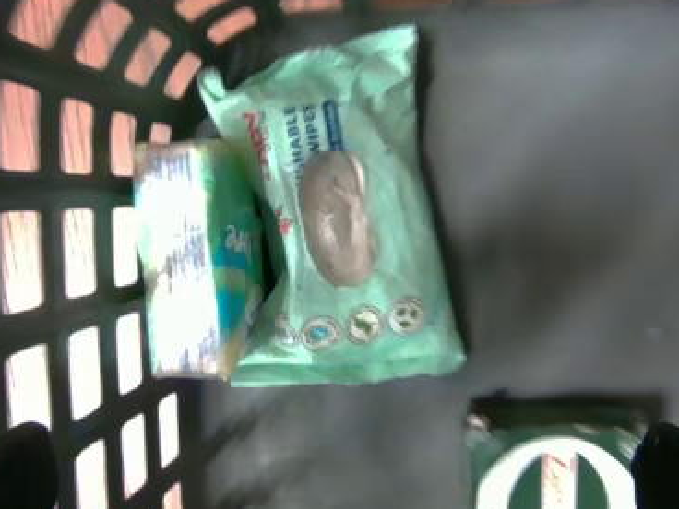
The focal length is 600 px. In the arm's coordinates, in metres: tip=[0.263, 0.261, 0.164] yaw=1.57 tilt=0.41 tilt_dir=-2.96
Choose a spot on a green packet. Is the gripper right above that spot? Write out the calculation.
Green packet: pixel (353, 327)
Spot straight below the gripper: (360, 329)
Offset right in the image ~ -0.002 m
Offset up in the image ~ 0.000 m
Image right, in the arm's axes = (cos(yaw), sin(yaw)) = (cos(1.57), sin(1.57)) = (0.001, 1.000)
Image up, in the arm's axes = (-sin(yaw), cos(yaw)) = (-1.000, 0.001)
Move = offset right * image right + offset up * image up = -0.002 * (0.001, 1.000) + 0.000 * (-1.000, 0.001) = (0.000, -0.002) m
Target = tip + move = (0.263, 0.261) + (0.000, -0.002) = (0.263, 0.259) m
Distance to move = sqrt(0.000**2 + (-0.002)**2) = 0.002 m
Lined up (within 0.02 m)? 0.002 < 0.02, so yes
